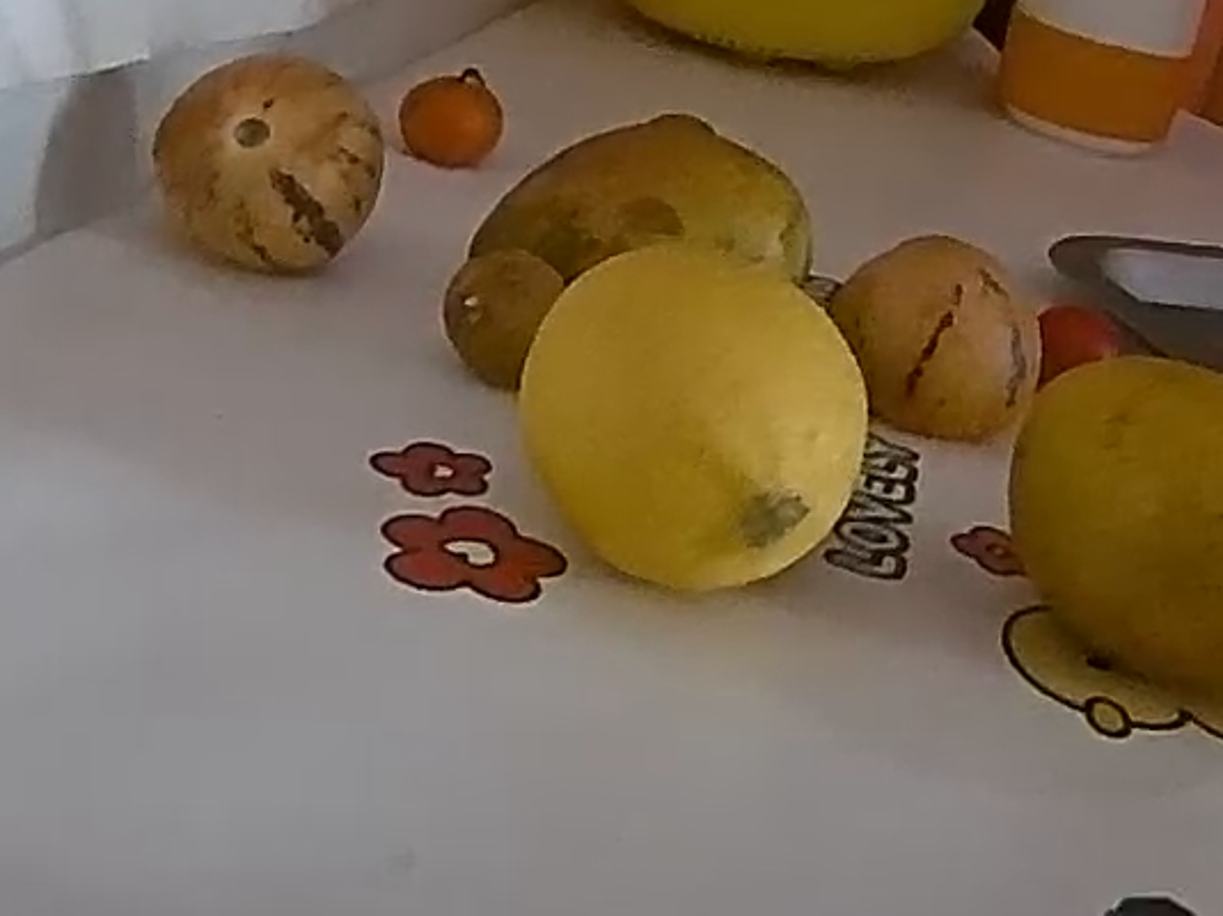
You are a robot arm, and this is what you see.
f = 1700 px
Suppose a toss meant for the smooth round yellow fruit at pixel (699, 413) hit the small brown fruit at pixel (940, 330) instead. Did it go wide to the left or right of the target, as seen by the camera? Format: JSON
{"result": "right"}
If the smooth round yellow fruit at pixel (699, 413) drifted to the left in the image, would it gain clearance from the small brown fruit at pixel (940, 330)? Format: JSON
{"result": "yes"}
